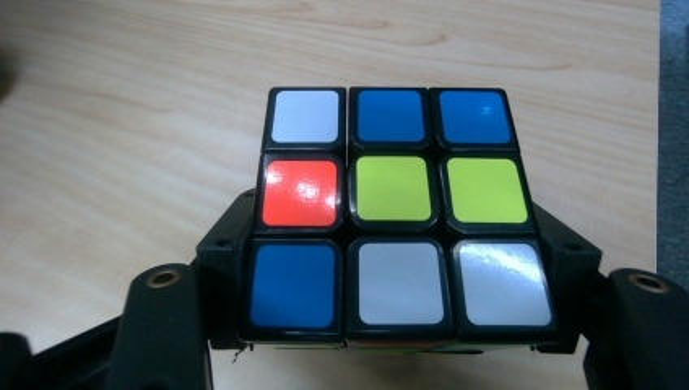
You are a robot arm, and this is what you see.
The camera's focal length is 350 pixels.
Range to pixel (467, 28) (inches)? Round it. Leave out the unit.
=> 8
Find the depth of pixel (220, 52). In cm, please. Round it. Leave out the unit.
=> 19
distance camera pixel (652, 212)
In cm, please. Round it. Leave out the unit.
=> 15
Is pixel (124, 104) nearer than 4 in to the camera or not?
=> no
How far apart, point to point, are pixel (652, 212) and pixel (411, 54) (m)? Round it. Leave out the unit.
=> 0.13
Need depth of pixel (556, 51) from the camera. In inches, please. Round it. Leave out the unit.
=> 7
